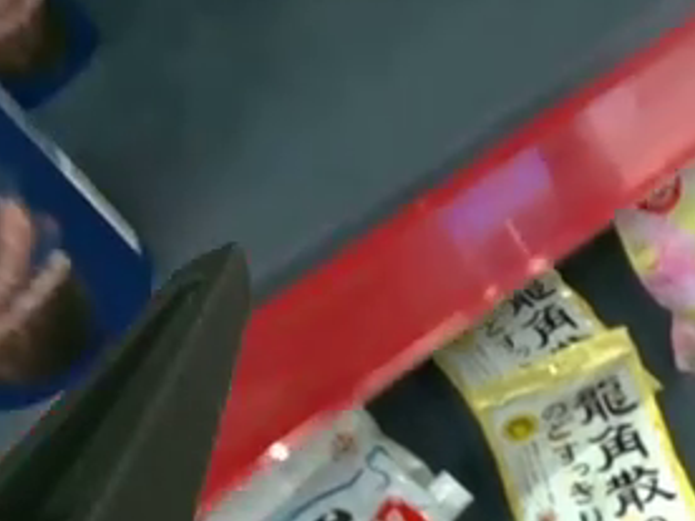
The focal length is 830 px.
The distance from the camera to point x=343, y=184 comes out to 24.2cm.
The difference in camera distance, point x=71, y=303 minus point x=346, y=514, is -37.2cm.
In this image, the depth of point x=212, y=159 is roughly 27.8cm.
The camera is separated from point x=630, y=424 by 57.2cm.
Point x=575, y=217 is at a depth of 24.6cm.
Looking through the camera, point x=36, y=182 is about 21.4cm away.
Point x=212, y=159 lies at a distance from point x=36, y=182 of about 7.2cm.
